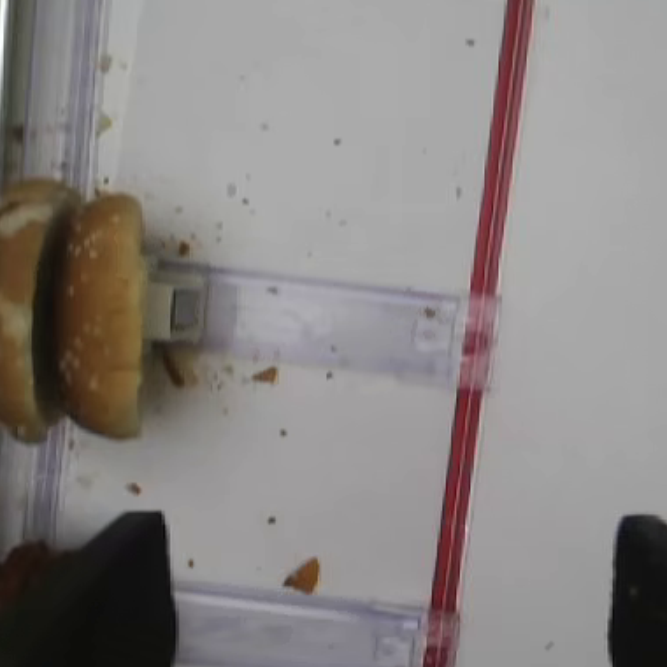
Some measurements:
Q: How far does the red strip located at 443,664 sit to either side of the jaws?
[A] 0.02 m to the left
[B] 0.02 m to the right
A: B
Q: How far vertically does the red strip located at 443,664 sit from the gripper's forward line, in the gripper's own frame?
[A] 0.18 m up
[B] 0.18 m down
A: B
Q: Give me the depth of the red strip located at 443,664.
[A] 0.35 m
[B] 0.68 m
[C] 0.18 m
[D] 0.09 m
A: A
